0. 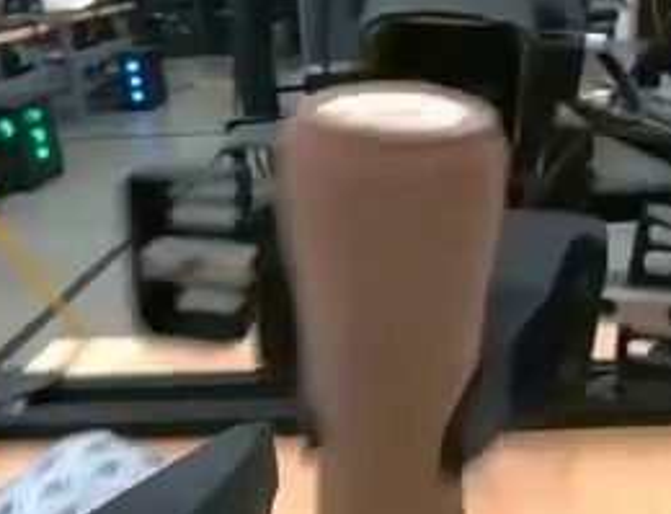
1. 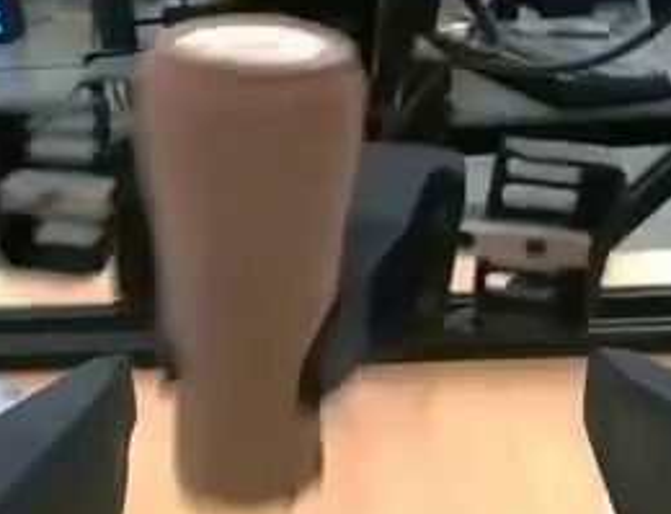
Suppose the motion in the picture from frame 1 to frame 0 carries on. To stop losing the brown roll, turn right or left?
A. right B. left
A
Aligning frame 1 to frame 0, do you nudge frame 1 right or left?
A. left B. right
B
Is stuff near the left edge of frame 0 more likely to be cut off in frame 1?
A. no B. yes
B
